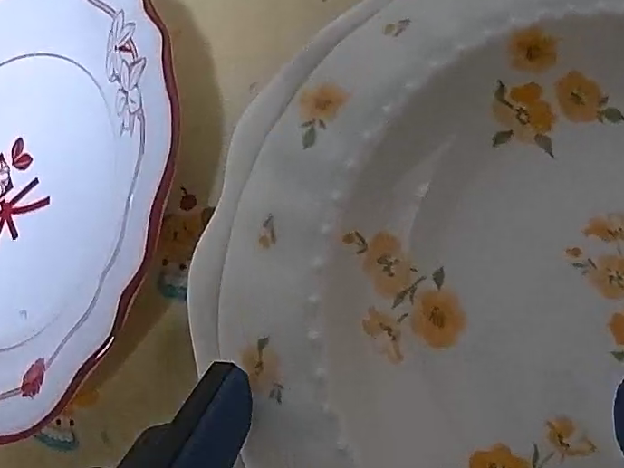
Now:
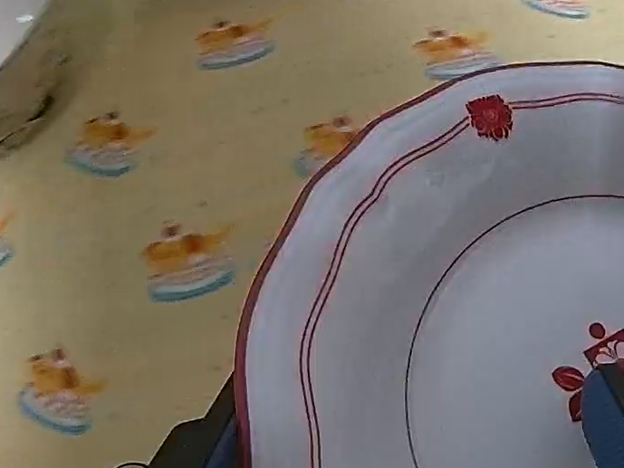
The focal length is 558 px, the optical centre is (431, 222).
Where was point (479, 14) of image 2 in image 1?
out of view
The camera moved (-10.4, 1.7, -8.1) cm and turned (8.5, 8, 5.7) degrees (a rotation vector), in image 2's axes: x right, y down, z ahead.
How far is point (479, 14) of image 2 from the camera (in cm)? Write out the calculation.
Same point in image 1: out of view, so can't triangulate
Depth by eye ≈ 29.2 cm
